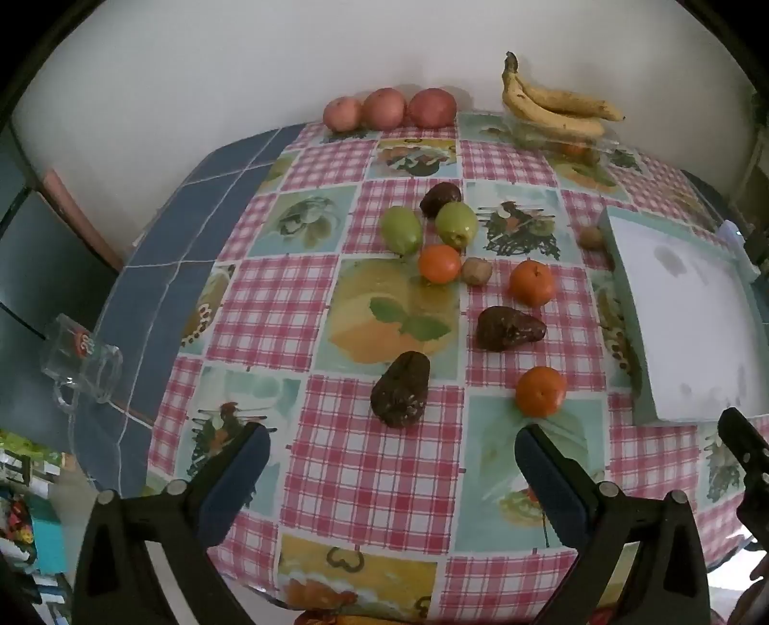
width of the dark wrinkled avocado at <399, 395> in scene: 35 millimetres
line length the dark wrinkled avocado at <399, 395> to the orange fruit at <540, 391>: 96 millimetres
